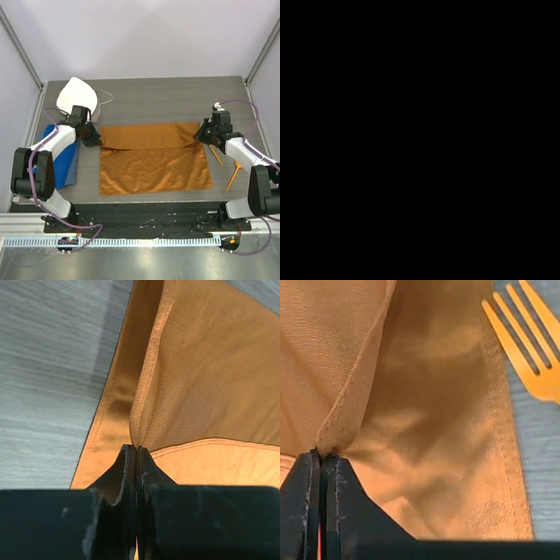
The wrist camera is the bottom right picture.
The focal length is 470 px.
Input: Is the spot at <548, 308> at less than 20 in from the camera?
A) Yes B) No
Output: A) Yes
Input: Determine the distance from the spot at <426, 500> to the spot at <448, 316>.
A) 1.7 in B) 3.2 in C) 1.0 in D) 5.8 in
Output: B) 3.2 in
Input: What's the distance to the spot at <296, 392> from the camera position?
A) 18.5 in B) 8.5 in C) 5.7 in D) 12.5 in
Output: B) 8.5 in
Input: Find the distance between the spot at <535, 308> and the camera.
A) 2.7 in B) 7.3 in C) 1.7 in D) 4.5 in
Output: B) 7.3 in
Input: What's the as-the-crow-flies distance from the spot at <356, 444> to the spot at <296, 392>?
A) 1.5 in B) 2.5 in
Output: A) 1.5 in
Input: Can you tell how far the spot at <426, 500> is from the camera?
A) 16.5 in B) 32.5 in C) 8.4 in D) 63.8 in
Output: C) 8.4 in
